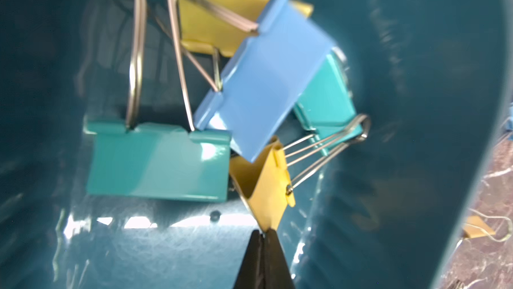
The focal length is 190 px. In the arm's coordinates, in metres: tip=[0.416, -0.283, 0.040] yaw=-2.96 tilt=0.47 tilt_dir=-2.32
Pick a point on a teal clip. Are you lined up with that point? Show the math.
Teal clip: at (159, 161)
Where the gripper would land: (253, 220)
Error right in the image ≈ -0.042 m
Error up in the image ≈ 0.042 m
Image right, in the arm's axes = (cos(yaw), sin(yaw)) = (cos(-2.96), sin(-2.96)) = (-0.984, -0.181)
Image up, in the arm's axes = (-sin(yaw), cos(yaw)) = (0.181, -0.984)
Move = error right × image right + error up × image up = -0.042 × (-0.984, -0.181) + 0.042 × (0.181, -0.984) = (0.049, -0.034) m
New position = tip + move = (0.416, -0.283) + (0.049, -0.034) = (0.465, -0.317) m
Distance to move = √(0.049² + (-0.034)²) = 0.060 m
Lined up (within 0.02 m)? 0.060 ≥ 0.02, so no
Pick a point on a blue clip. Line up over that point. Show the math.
Blue clip: at (269, 72)
Where the gripper would land: (253, 220)
Error right in the image ≈ -0.001 m
Error up in the image ≈ 0.074 m
Image right, in the arm's axes = (cos(yaw), sin(yaw)) = (cos(-2.96), sin(-2.96)) = (-0.984, -0.181)
Image up, in the arm's axes = (-sin(yaw), cos(yaw)) = (0.181, -0.984)
Move = error right × image right + error up × image up = -0.001 × (-0.984, -0.181) + 0.074 × (0.181, -0.984) = (0.014, -0.073) m
New position = tip + move = (0.416, -0.283) + (0.014, -0.073) = (0.430, -0.356) m
Distance to move = √(0.014² + (-0.073)²) = 0.074 m
Lined up to begin with (within 0.02 m)? 0.074 ≥ 0.02, so no
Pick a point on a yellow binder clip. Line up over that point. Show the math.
Yellow binder clip: at (265, 203)
Where the gripper would land: (253, 220)
Error right in the image ≈ 0.000 m
Error up in the image ≈ 0.019 m
Image right, in the arm's axes = (cos(yaw), sin(yaw)) = (cos(-2.96), sin(-2.96)) = (-0.984, -0.181)
Image up, in the arm's axes = (-sin(yaw), cos(yaw)) = (0.181, -0.984)
Move = error right × image right + error up × image up = 0.000 × (-0.984, -0.181) + 0.019 × (0.181, -0.984) = (0.003, -0.019) m
New position = tip + move = (0.416, -0.283) + (0.003, -0.019) = (0.419, -0.302) m
Distance to move = √(0.003² + (-0.019)²) = 0.019 m
Lined up to begin with (within 0.02 m)? 0.019 < 0.02, so yes
